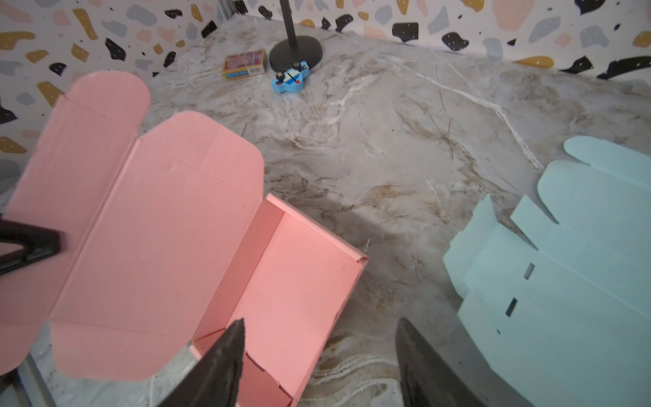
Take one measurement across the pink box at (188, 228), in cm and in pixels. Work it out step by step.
True span ≈ 21.5 cm
Opposite edges: (114, 379), (235, 134)
Span in pixels = sqrt((235 - 114)^2 + (379 - 134)^2) = 273 px
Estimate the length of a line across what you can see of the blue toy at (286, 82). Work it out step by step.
True span ≈ 7.8 cm
Opposite edges: (274, 90), (309, 69)
Span in pixels = sqrt((309 - 274)^2 + (90 - 69)^2) = 41 px
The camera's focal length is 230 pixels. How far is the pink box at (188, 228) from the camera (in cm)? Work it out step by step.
Distance from the camera = focal length * true span / span in pixels = 230 * 21.5 / 273 = 18.1 cm
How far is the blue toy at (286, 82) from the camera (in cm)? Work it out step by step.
Distance from the camera = focal length * true span / span in pixels = 230 * 7.8 / 41 = 43.8 cm
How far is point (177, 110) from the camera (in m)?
0.46
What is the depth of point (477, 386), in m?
0.20
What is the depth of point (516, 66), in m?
0.39
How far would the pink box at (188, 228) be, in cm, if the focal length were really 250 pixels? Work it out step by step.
Distance from the camera = focal length * true span / span in pixels = 250 * 21.5 / 273 = 19.7 cm
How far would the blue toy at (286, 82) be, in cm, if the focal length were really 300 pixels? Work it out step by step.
Distance from the camera = focal length * true span / span in pixels = 300 * 7.8 / 41 = 57.1 cm
